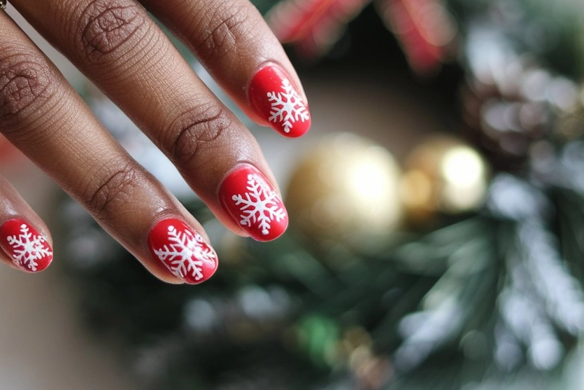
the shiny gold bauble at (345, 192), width The shiny gold bauble at (345, 192) is roughly 0.07m across.
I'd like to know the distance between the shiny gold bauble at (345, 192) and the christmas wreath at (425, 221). The distance separating the shiny gold bauble at (345, 192) and the christmas wreath at (425, 221) is roughly 0.06m.
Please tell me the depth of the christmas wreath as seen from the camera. The christmas wreath sits 0.63m from the camera.
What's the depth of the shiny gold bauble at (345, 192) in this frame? The distance from the camera to the shiny gold bauble at (345, 192) is 0.60m.
